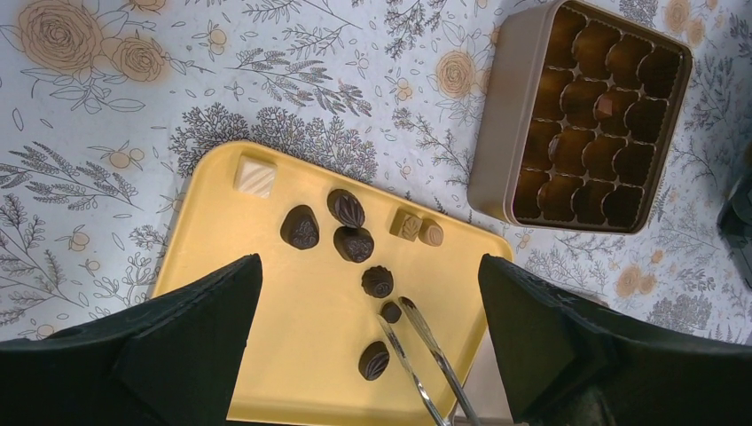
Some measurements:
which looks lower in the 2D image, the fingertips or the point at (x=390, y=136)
The fingertips.

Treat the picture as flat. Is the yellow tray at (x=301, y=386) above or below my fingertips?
Below.

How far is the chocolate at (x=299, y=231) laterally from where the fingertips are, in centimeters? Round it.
6cm to the left.

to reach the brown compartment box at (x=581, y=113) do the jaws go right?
Yes.

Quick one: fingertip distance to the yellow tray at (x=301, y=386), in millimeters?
About 246mm.

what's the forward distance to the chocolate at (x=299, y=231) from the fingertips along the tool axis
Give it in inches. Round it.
About 4in.

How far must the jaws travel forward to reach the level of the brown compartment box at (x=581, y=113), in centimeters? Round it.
About 21cm.

